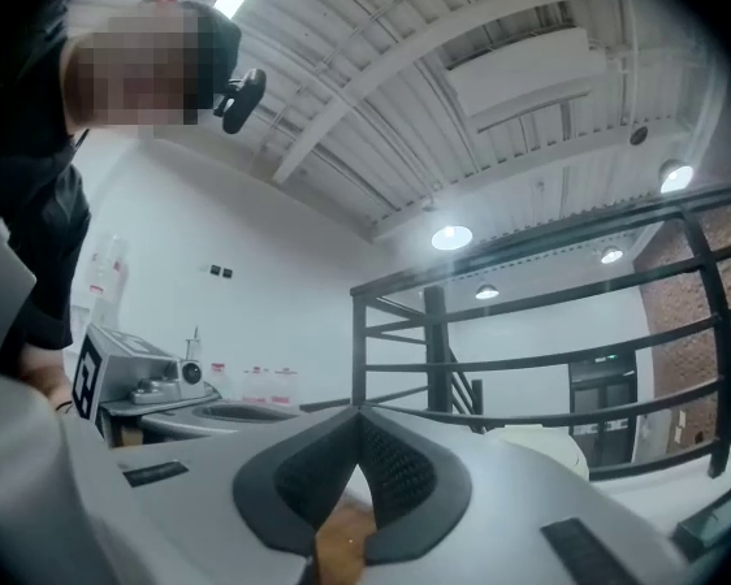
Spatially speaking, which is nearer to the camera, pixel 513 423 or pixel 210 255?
pixel 513 423

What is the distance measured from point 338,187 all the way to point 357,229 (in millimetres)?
838

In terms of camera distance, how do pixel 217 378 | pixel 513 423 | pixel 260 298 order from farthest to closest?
pixel 260 298 > pixel 217 378 > pixel 513 423

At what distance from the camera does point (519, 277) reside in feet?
15.860

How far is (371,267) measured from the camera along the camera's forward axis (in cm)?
365.4

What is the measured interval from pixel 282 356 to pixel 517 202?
461.0cm

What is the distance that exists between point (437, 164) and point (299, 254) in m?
2.395

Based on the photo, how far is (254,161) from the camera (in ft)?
7.530

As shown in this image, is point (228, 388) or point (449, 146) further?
point (449, 146)

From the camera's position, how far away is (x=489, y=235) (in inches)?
160.67

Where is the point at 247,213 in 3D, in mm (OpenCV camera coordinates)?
(-1454, -999, 2156)

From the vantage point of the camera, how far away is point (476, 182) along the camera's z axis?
263.1cm

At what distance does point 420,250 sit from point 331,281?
259.8 centimetres

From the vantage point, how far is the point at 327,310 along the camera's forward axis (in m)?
2.677

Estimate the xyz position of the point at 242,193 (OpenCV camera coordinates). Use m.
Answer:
(-1.560, -1.299, 2.145)

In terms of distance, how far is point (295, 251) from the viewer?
2557mm

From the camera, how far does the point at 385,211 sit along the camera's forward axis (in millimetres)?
3586
